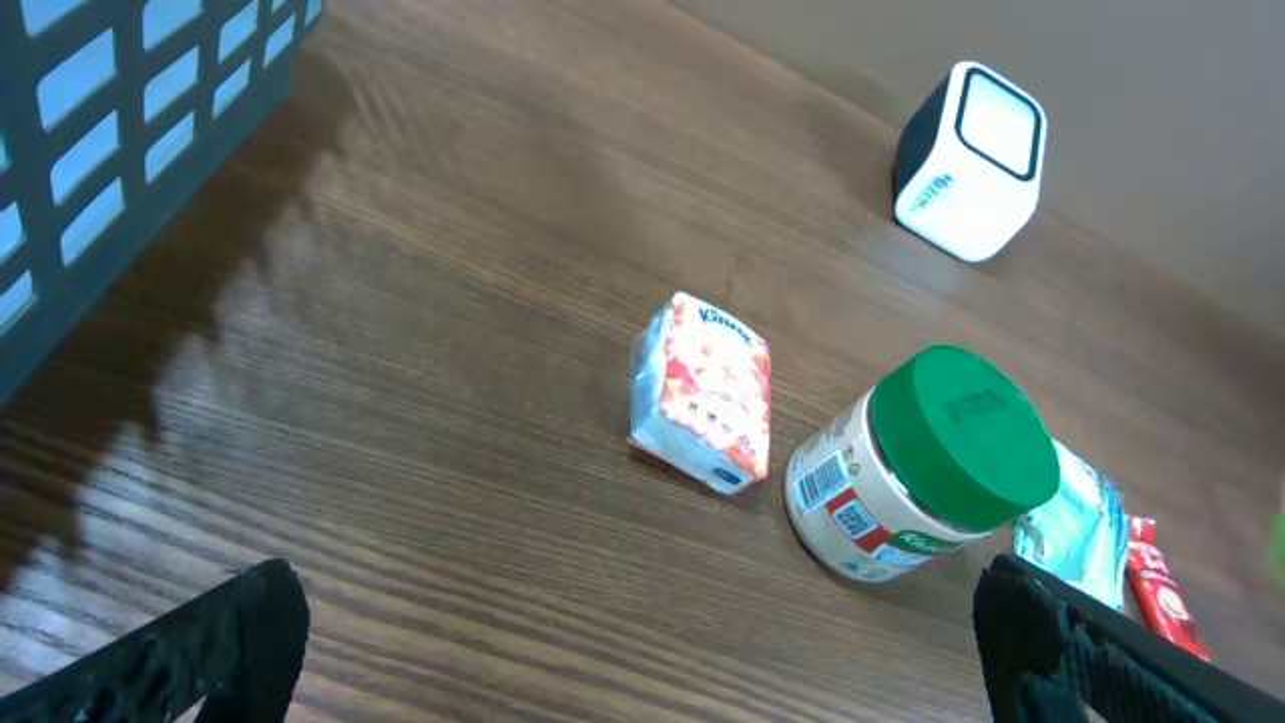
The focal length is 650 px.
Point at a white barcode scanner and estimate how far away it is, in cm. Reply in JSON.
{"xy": [970, 149], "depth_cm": 45.2}
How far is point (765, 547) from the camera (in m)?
0.266
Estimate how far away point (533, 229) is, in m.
0.316
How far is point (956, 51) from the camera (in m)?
0.546
